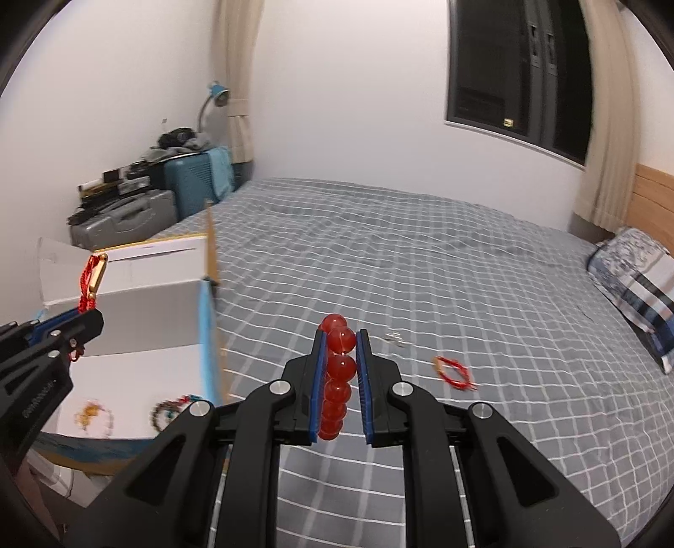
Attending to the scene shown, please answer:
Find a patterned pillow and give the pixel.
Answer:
(632,270)

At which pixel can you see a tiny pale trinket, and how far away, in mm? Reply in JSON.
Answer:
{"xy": [396, 338], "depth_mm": 428}

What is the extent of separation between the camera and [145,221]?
2.436 feet

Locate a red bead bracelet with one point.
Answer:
(337, 375)

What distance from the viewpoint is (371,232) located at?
0.869 metres

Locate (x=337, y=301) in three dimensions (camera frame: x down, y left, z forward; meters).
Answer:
(0.052, 0.015, 0.519)

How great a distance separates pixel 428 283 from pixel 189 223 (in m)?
0.853

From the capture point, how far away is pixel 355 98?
998mm

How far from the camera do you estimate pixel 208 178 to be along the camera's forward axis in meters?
1.017

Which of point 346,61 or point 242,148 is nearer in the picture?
point 346,61

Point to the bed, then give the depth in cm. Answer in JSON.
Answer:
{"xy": [421, 261], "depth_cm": 72.5}

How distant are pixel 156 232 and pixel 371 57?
120.1 centimetres

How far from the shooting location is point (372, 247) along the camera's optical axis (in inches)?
30.91

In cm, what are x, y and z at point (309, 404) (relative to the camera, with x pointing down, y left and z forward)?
(4.0, 1.1, 7.4)

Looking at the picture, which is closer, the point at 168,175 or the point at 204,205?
the point at 168,175

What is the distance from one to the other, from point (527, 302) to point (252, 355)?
65.9 cm

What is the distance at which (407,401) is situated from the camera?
2.84 inches

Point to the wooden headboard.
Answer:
[653,189]

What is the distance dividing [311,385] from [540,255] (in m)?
1.067

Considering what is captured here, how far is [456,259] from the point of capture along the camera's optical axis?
76.2 cm

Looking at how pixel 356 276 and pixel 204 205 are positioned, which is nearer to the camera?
pixel 356 276

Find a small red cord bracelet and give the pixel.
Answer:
[454, 373]

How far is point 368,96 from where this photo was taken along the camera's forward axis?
982 millimetres
